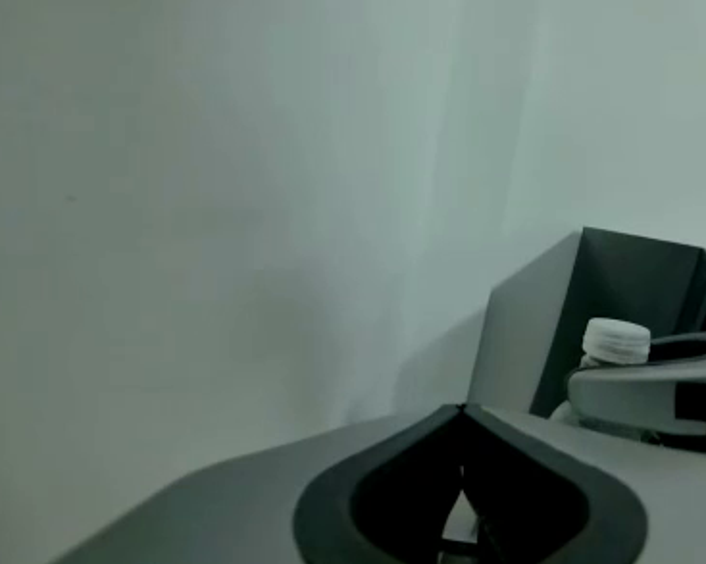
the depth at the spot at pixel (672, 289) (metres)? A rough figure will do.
It's about 0.18 metres away.
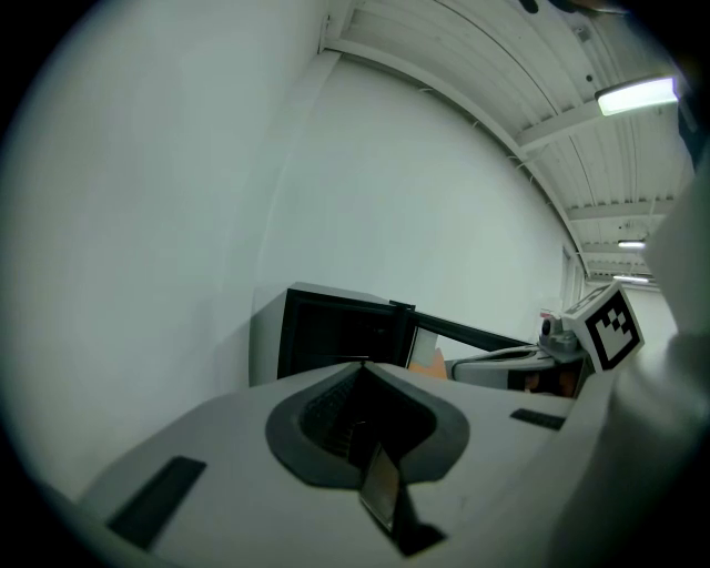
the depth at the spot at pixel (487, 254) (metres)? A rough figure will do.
It's about 1.11 metres away.
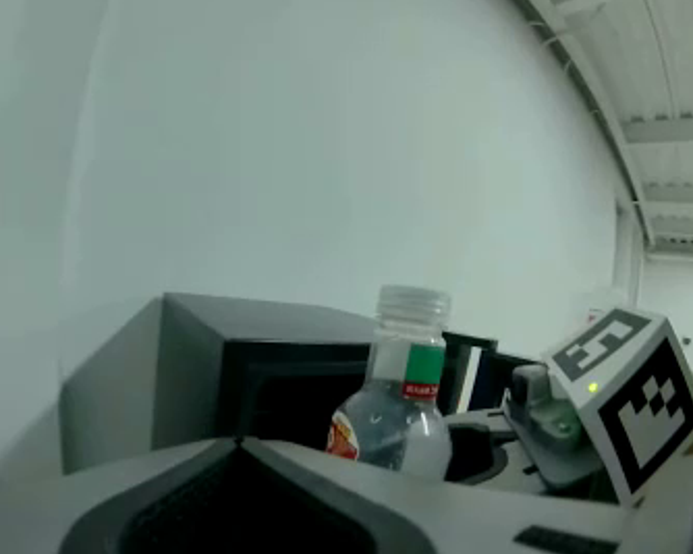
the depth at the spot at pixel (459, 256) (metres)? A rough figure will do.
It's about 1.05 metres away.
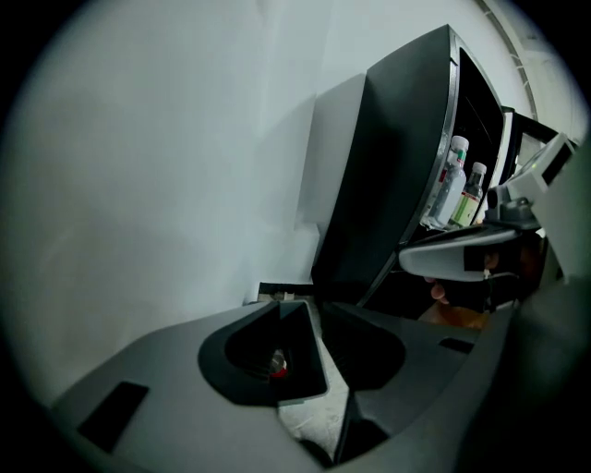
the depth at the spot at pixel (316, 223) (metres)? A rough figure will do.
It's about 0.61 metres away.
